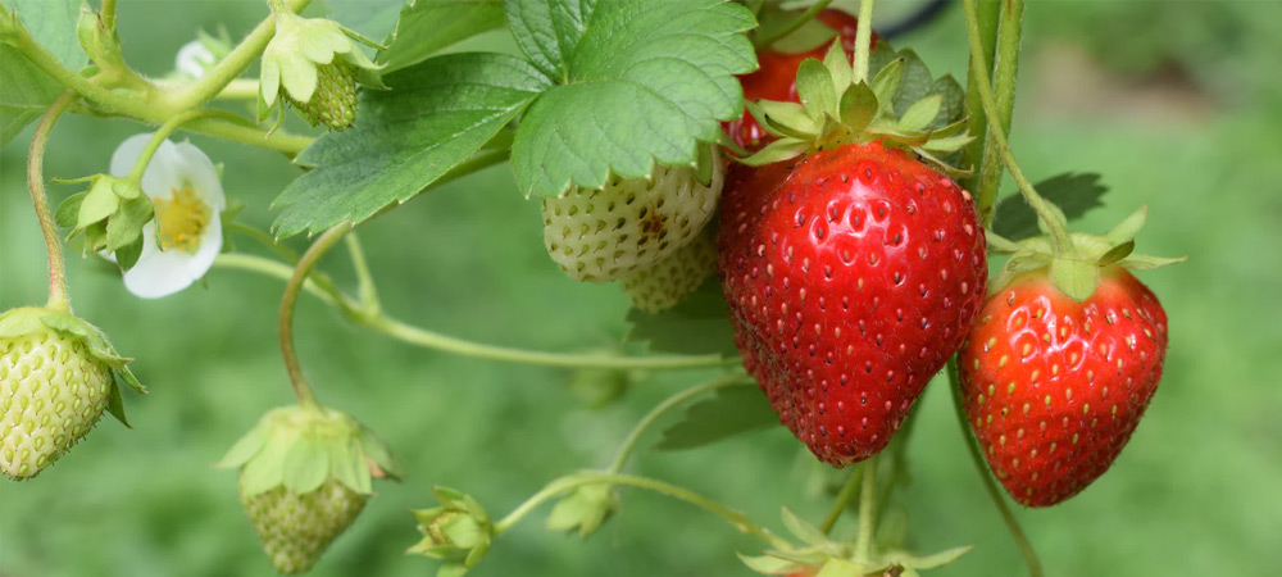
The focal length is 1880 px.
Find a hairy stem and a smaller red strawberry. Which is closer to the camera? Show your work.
Hairy stem: pixel (648, 485), depth ~ 30.1 cm
Smaller red strawberry: pixel (1062, 362), depth ~ 25.4 cm
Depths: 25.4 < 30.1
Answer: smaller red strawberry
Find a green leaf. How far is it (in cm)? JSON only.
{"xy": [408, 137], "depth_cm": 24.9}
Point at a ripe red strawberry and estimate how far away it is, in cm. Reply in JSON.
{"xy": [848, 287], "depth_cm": 24.2}
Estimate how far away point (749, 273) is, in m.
0.251
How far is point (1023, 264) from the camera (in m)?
0.257
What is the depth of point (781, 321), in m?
0.248
